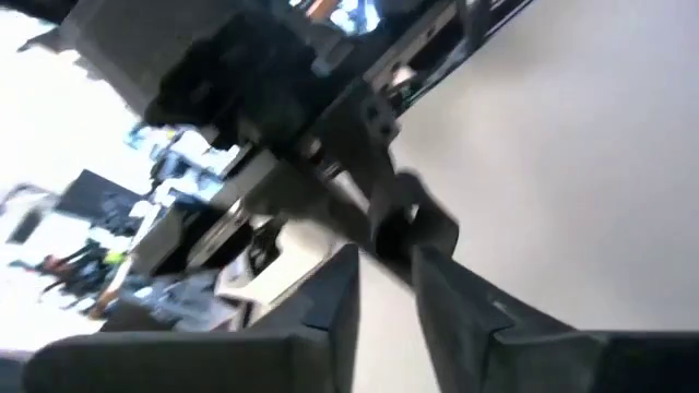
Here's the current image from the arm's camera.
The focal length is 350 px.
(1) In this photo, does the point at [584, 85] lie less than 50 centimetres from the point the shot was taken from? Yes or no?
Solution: yes
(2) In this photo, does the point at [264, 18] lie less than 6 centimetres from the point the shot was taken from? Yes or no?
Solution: no
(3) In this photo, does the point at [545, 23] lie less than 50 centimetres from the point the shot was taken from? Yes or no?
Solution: yes
